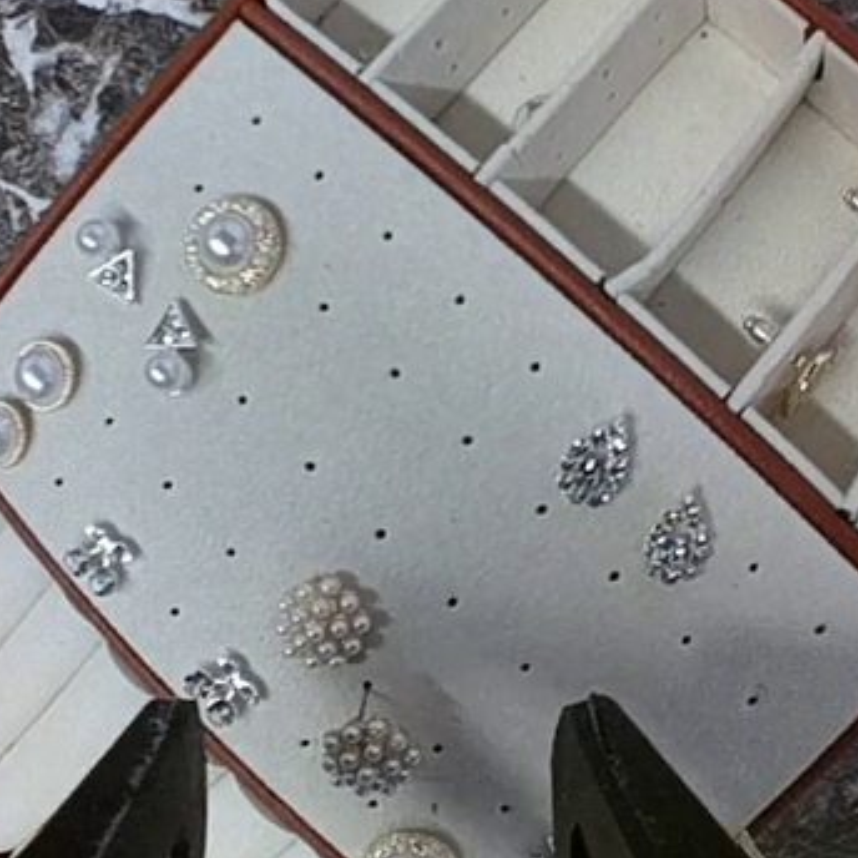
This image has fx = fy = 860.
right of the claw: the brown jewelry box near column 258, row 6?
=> Nope
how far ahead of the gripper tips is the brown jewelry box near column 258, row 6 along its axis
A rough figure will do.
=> 8 centimeters more.
